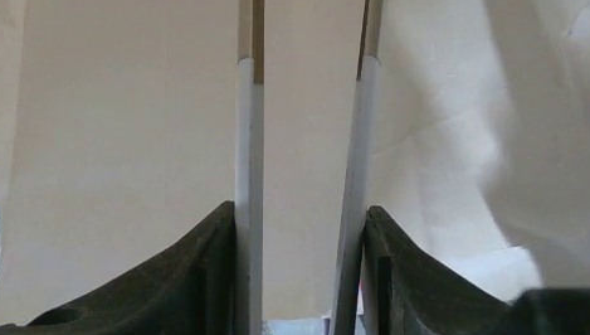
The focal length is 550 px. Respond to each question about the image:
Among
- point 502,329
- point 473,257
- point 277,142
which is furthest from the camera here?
point 473,257

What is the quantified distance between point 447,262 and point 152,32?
177 millimetres

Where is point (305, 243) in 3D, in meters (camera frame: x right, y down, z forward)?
(0.004, 0.032, 0.231)

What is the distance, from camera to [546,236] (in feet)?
0.652

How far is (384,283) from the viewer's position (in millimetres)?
97

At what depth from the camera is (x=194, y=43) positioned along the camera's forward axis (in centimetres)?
23.8

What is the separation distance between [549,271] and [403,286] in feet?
0.471

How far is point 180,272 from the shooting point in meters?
0.095

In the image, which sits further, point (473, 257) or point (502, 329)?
point (473, 257)

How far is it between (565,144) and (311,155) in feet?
0.318

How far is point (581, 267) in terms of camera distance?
187 mm

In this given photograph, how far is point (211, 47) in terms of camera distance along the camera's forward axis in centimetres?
23.6

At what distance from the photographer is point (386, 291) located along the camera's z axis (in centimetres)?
9.2

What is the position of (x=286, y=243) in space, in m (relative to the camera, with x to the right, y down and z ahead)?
(-0.003, 0.032, 0.232)

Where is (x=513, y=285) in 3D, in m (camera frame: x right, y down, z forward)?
(0.092, 0.049, 0.226)

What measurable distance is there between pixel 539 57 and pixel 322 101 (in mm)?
85

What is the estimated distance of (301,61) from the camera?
221 millimetres

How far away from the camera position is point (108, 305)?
8.2cm

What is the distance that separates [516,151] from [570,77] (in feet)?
0.132

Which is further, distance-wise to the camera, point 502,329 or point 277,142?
point 277,142

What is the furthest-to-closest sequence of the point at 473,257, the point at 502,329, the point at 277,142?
the point at 473,257 > the point at 277,142 > the point at 502,329

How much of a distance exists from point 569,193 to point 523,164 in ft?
0.067
